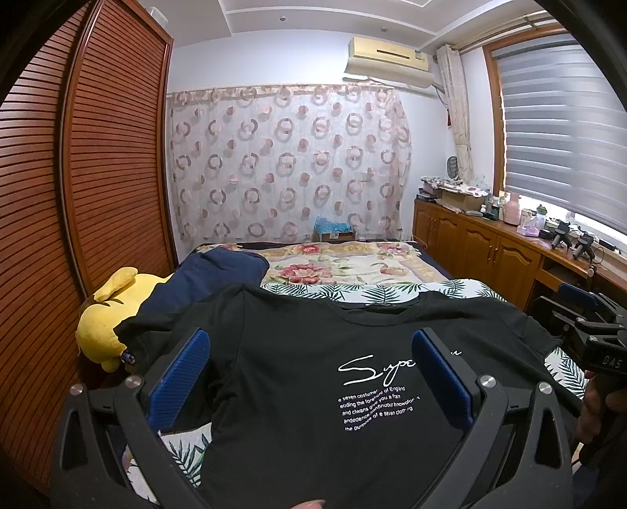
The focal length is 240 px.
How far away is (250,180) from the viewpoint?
78.57 inches

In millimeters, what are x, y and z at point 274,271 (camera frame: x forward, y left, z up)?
(1247, 190, -54)

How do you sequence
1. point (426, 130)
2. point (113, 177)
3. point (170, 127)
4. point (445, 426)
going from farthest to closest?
point (426, 130)
point (170, 127)
point (113, 177)
point (445, 426)

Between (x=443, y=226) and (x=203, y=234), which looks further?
(x=203, y=234)

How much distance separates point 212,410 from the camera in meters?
0.211

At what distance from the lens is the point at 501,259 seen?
3.911 ft

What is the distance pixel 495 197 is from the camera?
1.516 metres

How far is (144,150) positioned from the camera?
85.2 centimetres

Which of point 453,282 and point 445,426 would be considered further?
point 453,282

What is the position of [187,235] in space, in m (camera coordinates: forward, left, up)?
(2.081, 1.172, 0.240)

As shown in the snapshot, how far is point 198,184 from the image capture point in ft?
6.337

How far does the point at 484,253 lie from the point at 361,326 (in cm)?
148.0

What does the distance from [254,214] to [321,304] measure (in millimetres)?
1820

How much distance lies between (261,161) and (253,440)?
2.081 m

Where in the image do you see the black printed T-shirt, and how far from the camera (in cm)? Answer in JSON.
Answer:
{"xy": [314, 392], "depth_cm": 26.1}

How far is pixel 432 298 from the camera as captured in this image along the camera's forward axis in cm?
43.6

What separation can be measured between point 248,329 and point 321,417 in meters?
0.146

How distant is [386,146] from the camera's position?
1.994 meters

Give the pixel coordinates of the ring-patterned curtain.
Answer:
(290,165)
